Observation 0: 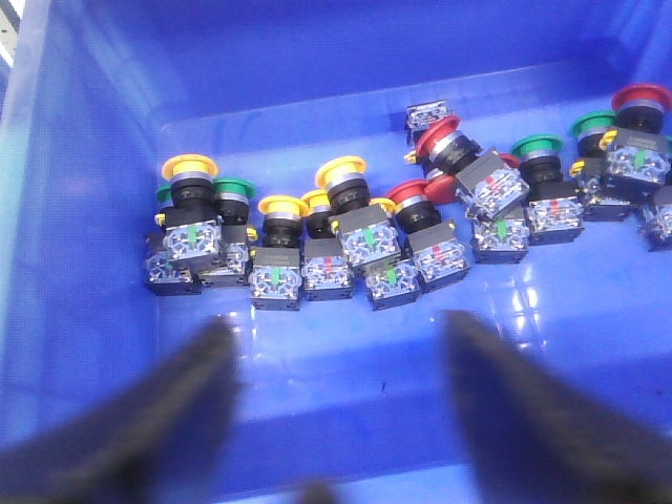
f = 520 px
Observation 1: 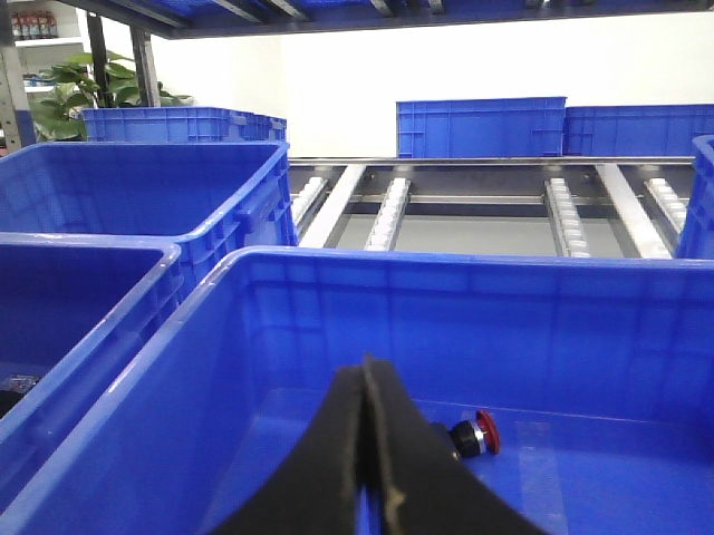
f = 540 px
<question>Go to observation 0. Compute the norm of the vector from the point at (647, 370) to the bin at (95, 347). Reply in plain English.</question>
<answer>roughly 341 millimetres</answer>
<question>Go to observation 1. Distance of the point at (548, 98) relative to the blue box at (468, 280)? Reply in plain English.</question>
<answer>I get 906 millimetres.</answer>
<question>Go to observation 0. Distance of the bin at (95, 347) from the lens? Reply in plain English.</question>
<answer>The bin at (95, 347) sits about 280 millimetres away.</answer>
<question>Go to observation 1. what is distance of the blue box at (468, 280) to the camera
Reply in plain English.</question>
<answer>Roughly 441 millimetres.</answer>
